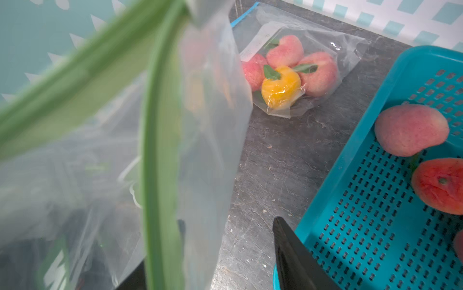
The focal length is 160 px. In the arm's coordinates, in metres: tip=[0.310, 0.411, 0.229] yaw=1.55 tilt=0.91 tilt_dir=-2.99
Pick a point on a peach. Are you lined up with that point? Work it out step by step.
Peach: at (410, 127)
Where the gripper would land if lowered straight down: (255, 224)
Gap right in the image ≈ 0.229 m
Gap up in the image ≈ 0.118 m
Image right, in the arm's axes = (cos(yaw), sin(yaw)) = (cos(1.55), sin(1.55)) = (0.021, 1.000)
Image up, in the arm's axes = (-sin(yaw), cos(yaw)) = (-1.000, 0.021)
Move = gap right × image right + gap up × image up = 0.229 × (0.021, 1.000) + 0.118 × (-1.000, 0.021) = (-0.113, 0.231) m
Target = tip + move = (0.310, 0.411) + (-0.113, 0.231) = (0.197, 0.642) m
Distance to move = √((-0.113)² + 0.231²) = 0.257 m
Lined up (within 0.02 m)? 0.257 ≥ 0.02, so no
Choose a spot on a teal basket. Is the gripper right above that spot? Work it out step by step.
Teal basket: at (378, 240)
Where the gripper would land if lowered straight down: (255, 224)
Gap right in the image ≈ 0.179 m
Gap up in the image ≈ -0.017 m
Image right, in the arm's axes = (cos(yaw), sin(yaw)) = (cos(1.55), sin(1.55)) = (0.021, 1.000)
Image up, in the arm's axes = (-sin(yaw), cos(yaw)) = (-1.000, 0.021)
Move = gap right × image right + gap up × image up = 0.179 × (0.021, 1.000) + (-0.017) × (-1.000, 0.021) = (0.021, 0.179) m
Target = tip + move = (0.310, 0.411) + (0.021, 0.179) = (0.331, 0.590) m
Distance to move = √(0.021² + 0.179²) = 0.180 m
Lined up (within 0.02 m)? 0.180 ≥ 0.02, so no
